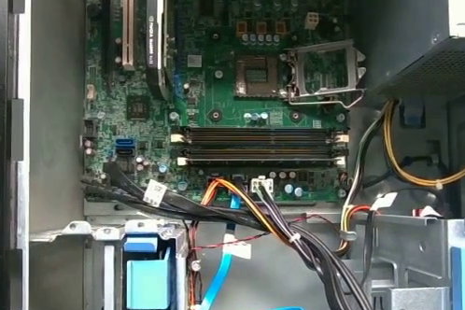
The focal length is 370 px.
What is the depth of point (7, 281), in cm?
18.0
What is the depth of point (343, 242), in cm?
32.9
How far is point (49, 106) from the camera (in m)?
0.267
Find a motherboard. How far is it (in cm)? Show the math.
Location: (224, 72)
Edges: (86, 76), (355, 84)
Apparent span = √((355 - 86)² + (84 - 76)²) = 269 px
True span ≈ 24.4 cm
Distance from the camera = focal length · true span / apparent span = 370 · 24.4 / 269 = 33.6 cm
